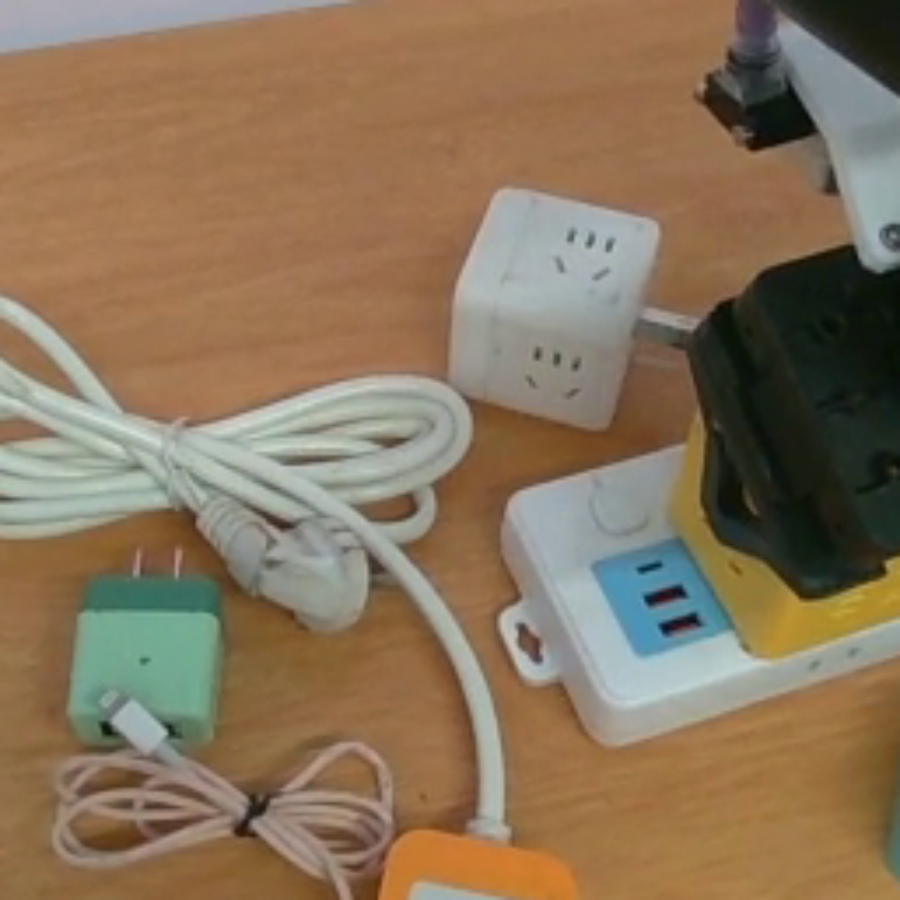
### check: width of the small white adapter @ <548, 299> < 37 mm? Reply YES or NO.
NO

